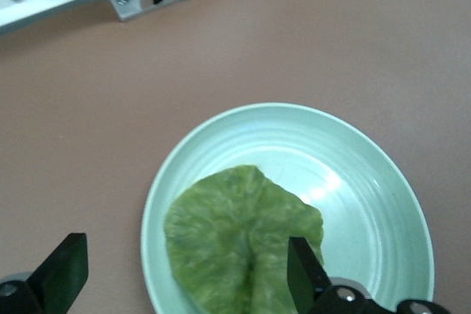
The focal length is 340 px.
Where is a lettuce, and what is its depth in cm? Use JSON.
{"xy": [242, 251], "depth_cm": 23.7}
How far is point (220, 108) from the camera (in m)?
0.300
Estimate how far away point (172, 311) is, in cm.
21.6
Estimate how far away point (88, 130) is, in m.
0.286
